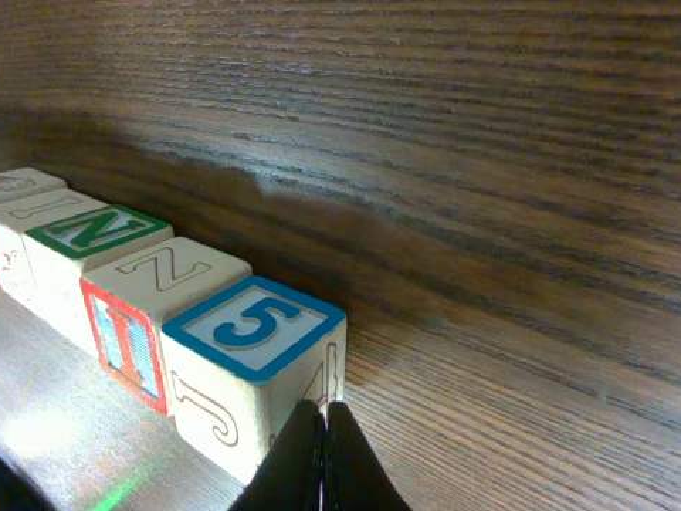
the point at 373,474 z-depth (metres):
0.063
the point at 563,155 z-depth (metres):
0.074
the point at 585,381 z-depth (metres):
0.085
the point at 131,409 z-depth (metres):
0.201
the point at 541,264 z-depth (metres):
0.081
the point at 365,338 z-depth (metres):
0.110
